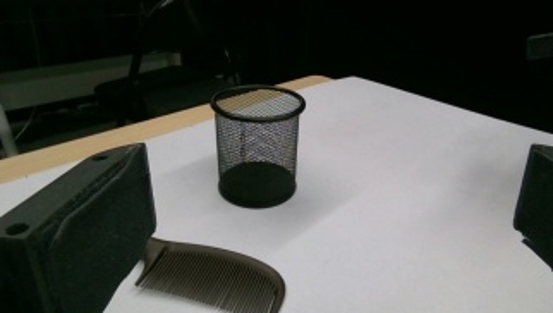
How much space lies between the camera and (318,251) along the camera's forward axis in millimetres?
323

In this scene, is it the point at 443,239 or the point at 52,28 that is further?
the point at 52,28

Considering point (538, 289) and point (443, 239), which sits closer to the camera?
point (538, 289)

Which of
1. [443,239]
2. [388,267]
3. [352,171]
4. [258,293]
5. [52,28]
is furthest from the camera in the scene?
[52,28]

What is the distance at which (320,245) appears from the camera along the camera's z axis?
1.083 feet

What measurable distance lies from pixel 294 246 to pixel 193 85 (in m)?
1.09

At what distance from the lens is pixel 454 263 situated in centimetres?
31.0

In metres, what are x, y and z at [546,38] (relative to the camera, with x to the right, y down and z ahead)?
(0.282, -0.123, 0.361)

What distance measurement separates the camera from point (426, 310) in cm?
27.0

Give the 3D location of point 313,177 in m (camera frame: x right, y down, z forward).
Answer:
(0.043, 0.024, 0.426)

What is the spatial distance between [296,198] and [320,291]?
0.404ft

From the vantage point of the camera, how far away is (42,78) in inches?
61.29

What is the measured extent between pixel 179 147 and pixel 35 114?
1.86 meters

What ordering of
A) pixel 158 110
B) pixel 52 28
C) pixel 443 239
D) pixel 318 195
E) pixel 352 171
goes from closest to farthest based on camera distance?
pixel 443 239
pixel 318 195
pixel 352 171
pixel 158 110
pixel 52 28

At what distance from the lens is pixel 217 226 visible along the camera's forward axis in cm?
35.1

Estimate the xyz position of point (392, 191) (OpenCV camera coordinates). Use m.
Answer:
(0.130, 0.039, 0.406)

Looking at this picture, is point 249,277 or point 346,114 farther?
point 346,114

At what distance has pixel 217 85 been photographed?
133.8 centimetres

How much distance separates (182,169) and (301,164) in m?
0.14

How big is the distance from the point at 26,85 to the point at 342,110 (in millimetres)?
1436

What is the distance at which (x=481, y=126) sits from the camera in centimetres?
57.5

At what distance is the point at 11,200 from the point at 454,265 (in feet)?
1.37

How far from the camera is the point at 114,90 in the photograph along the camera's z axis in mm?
1248
